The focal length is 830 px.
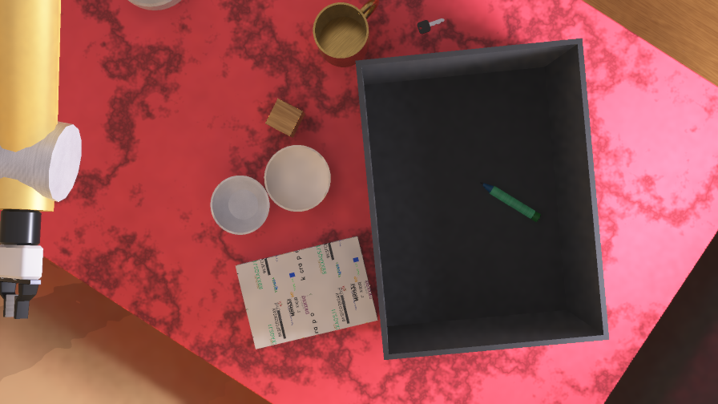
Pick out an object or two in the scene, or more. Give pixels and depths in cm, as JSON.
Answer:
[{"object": "book", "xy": [306, 292], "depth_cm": 130.9}, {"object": "block", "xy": [285, 118], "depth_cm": 127.7}, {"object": "mug", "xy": [343, 32], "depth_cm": 131.1}, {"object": "marker", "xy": [512, 202], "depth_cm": 129.7}]

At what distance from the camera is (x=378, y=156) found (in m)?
1.315

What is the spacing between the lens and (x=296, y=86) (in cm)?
131.9

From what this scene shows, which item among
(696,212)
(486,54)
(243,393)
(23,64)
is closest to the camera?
(23,64)

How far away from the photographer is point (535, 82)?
1307mm

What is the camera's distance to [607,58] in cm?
130.6

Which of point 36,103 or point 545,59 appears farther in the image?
point 545,59

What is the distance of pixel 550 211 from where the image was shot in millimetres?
1311

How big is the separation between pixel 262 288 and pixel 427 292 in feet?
0.860

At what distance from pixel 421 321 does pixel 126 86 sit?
60.4 centimetres

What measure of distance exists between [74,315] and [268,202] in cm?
47.9

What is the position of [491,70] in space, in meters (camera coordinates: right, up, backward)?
(0.207, 0.204, -1.290)

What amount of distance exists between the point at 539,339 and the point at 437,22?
52.3 cm

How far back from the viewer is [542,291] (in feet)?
4.310

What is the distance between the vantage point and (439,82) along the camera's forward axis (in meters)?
1.310

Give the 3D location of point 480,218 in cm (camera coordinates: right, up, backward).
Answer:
(19.3, -2.6, -131.4)

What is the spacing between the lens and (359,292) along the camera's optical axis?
4.287ft

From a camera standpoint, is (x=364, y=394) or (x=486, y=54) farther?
(x=364, y=394)
